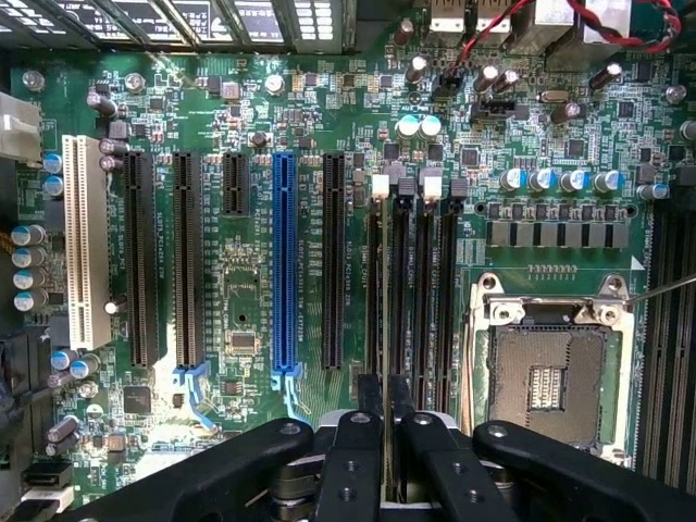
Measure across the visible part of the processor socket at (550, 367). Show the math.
Physical size ≈ 7.6 cm
Endpoints: (463, 365), (631, 370)
Size in pixels = √((631 − 463)² + (370 − 365)²) = 168 px
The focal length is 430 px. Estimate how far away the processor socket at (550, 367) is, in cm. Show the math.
Distance from the camera = focal length × physical size / size in pixels = 430 × 7.6 / 168 = 19.5 cm
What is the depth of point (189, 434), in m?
0.189
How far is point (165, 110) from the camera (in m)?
0.177
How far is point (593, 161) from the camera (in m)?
0.181
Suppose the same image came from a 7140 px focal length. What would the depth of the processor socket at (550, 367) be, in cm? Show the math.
Distance from the camera = focal length × physical size / size in pixels = 7140 × 7.6 / 168 = 323.0 cm
